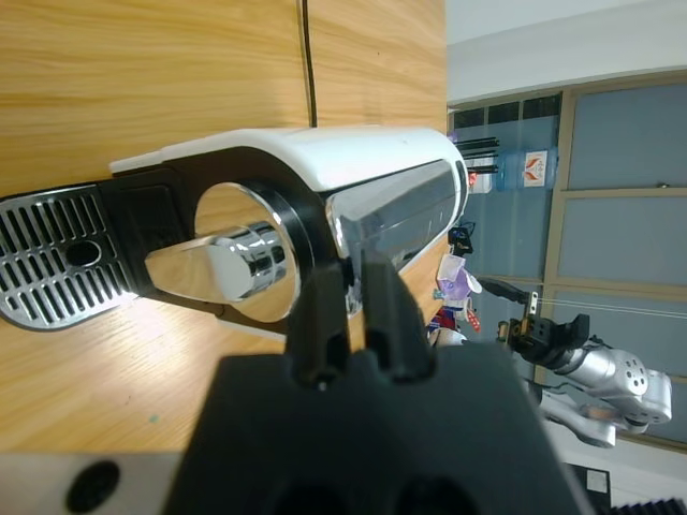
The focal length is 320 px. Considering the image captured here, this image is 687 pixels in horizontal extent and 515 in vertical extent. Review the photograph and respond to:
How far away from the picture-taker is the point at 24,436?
0.206 metres

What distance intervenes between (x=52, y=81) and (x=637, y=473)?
3036 millimetres

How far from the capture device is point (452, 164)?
0.780 ft

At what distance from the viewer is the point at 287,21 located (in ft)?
1.197

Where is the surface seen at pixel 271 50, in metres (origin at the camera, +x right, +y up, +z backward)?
(-0.088, 0.251, -0.351)

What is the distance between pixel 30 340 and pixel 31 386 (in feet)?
0.104

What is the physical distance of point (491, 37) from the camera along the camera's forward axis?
5.440 feet

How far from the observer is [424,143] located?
0.216 metres

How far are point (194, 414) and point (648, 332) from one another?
2.607 meters

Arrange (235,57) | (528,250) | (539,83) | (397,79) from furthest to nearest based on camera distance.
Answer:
1. (528,250)
2. (539,83)
3. (397,79)
4. (235,57)

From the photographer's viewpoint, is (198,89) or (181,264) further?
(198,89)

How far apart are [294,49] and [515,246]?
2.155m

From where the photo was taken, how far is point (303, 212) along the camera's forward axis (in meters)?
0.135

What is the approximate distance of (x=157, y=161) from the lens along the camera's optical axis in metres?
0.176

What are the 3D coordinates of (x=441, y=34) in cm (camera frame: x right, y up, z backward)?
(22.8, 60.9, -79.2)

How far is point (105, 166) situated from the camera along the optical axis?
0.234 metres

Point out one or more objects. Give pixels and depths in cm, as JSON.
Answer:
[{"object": "spout", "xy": [220, 269], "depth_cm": 12.8}, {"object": "chrome lever", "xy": [392, 216], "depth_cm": 16.0}]

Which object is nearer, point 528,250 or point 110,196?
point 110,196
